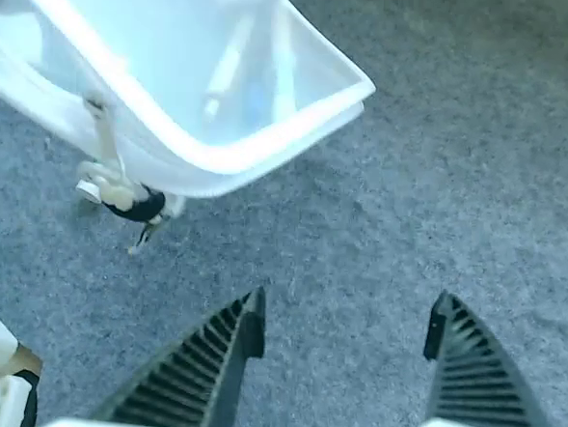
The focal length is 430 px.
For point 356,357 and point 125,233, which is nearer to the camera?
point 356,357

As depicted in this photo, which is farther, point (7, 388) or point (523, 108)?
point (523, 108)

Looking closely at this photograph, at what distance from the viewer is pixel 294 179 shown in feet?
1.071

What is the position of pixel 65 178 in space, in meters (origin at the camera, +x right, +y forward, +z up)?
(-0.164, 0.334, 0.026)

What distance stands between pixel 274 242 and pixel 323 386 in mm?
99

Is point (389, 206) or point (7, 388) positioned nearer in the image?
point (7, 388)

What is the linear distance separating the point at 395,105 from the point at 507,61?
4.48 inches

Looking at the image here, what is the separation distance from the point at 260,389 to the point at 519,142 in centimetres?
26.6

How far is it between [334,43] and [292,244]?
198 mm

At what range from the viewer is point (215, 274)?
294mm

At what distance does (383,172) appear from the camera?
32.7cm

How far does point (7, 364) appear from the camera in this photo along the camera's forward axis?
0.801 ft

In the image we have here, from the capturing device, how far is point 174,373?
9.2cm

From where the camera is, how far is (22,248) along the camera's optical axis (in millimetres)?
309

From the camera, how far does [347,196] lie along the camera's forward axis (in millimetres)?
318

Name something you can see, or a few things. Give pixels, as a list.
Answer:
- pouch (180, 71)

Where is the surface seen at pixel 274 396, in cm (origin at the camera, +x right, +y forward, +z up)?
(-0.6, 25.8, -10.8)

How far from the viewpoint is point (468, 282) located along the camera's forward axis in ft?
0.935
